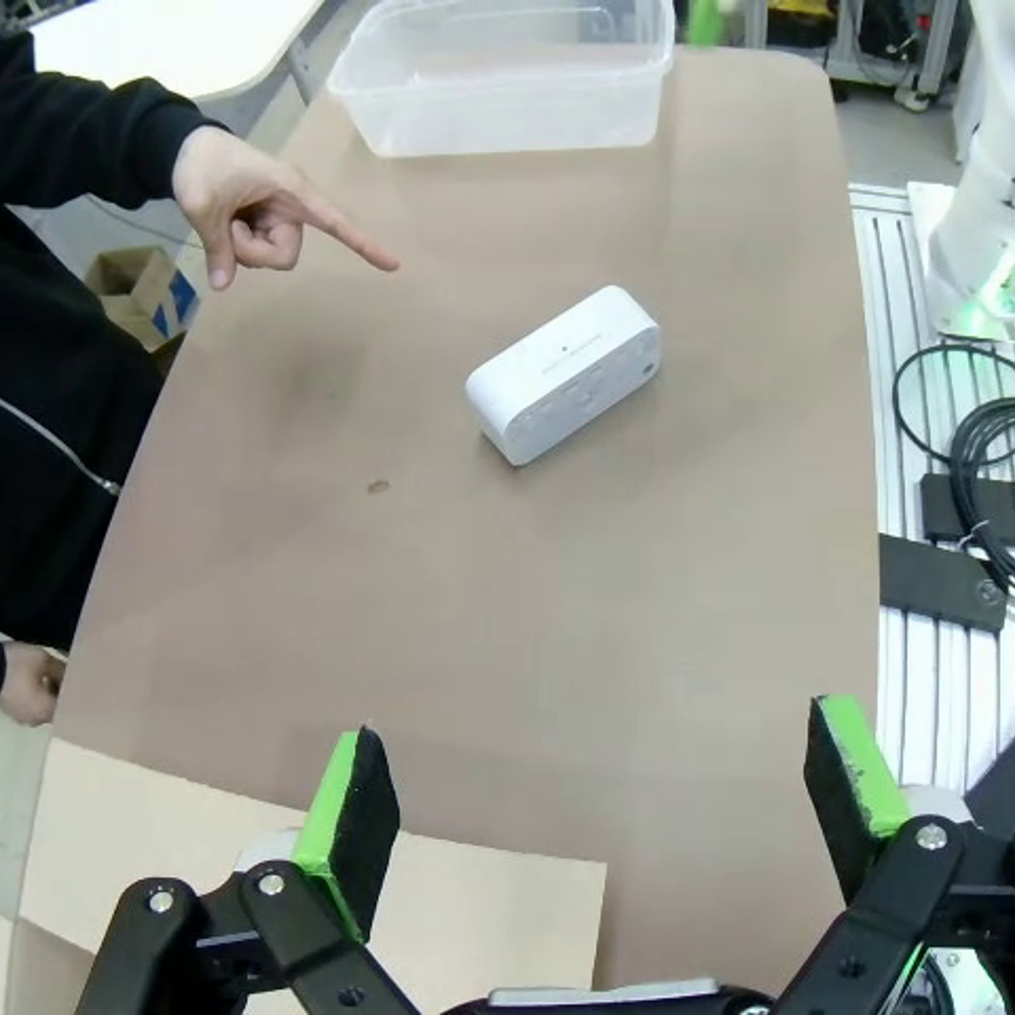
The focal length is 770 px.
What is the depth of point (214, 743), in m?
0.48
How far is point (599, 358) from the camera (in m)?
0.49
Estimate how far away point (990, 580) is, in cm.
59.6
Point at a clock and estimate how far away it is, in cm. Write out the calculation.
Location: (563, 373)
Opposite edges: (482, 430), (651, 317)
Apparent size = √((651 - 482)² + (430 - 317)²) = 203 px
True size ≈ 13.7 cm
Distance = focal length · true size / apparent size = 770 · 13.7 / 203 = 52.0 cm
